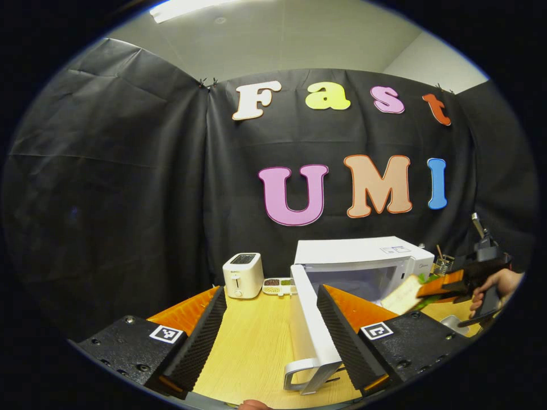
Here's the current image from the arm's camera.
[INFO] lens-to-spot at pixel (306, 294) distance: 28 cm
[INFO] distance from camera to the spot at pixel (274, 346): 33 cm
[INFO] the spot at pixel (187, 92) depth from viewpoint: 77 cm
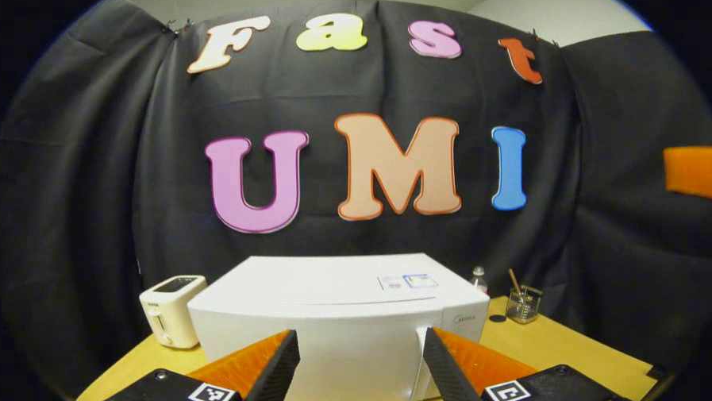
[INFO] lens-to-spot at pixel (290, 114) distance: 65 cm
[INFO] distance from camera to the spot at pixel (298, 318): 25 cm
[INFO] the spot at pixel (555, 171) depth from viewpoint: 71 cm
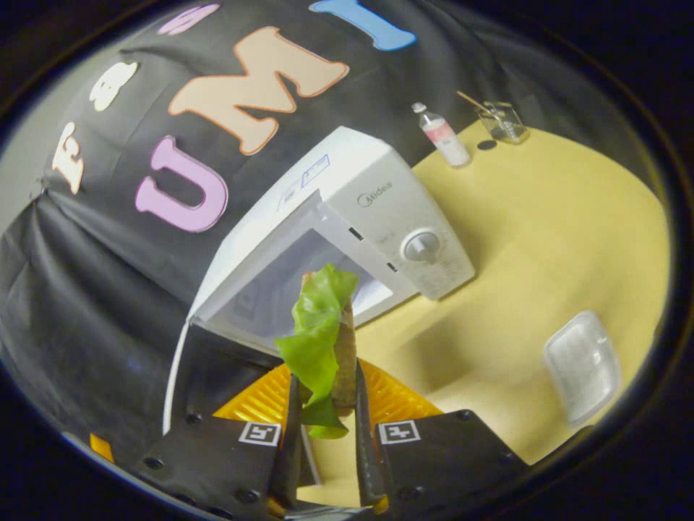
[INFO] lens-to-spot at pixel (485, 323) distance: 25 cm
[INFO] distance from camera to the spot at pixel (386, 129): 46 cm
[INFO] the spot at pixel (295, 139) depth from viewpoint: 45 cm
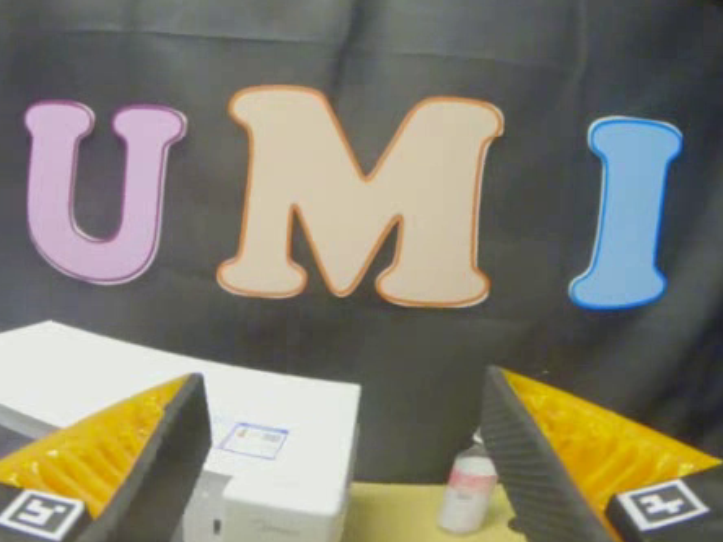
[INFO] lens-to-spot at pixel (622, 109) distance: 61 cm
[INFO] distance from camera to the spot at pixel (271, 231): 65 cm
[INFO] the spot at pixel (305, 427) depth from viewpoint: 46 cm
